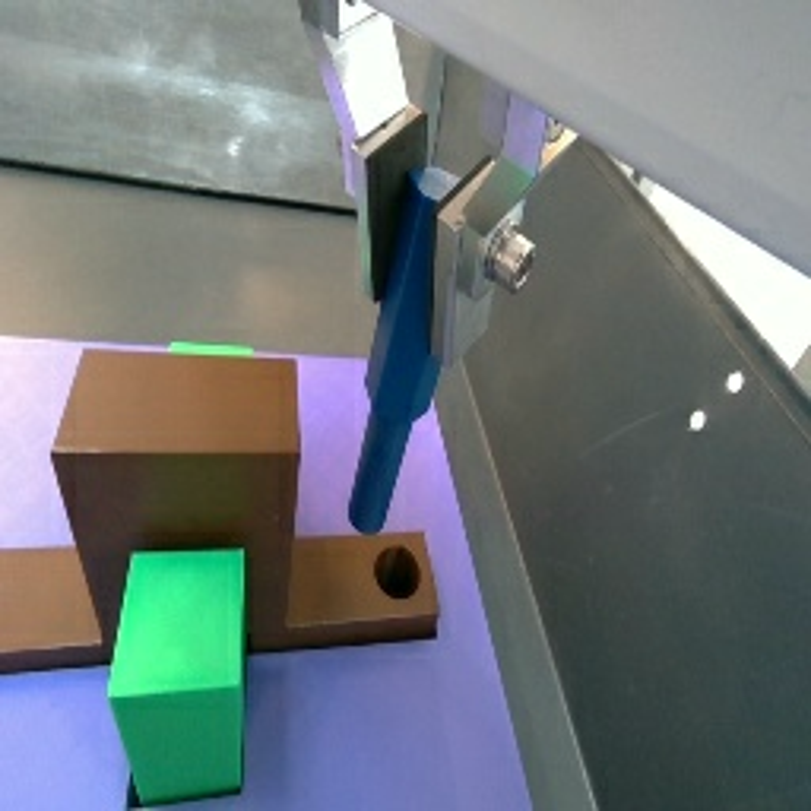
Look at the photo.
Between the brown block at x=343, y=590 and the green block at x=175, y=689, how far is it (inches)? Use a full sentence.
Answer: The green block at x=175, y=689 and the brown block at x=343, y=590 are 3.2 inches apart.
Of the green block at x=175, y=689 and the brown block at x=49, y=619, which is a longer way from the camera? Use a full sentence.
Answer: Comparing the brown block at x=49, y=619 and the green block at x=175, y=689, the more distant object is the brown block.
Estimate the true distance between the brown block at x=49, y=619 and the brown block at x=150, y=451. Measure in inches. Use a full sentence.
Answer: distance from the brown block at x=49, y=619 to the brown block at x=150, y=451 is roughly 3.1 inches
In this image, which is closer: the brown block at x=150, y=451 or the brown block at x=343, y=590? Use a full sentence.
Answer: Of the brown block at x=150, y=451 and the brown block at x=343, y=590, the camera is closer to the brown block at x=150, y=451.
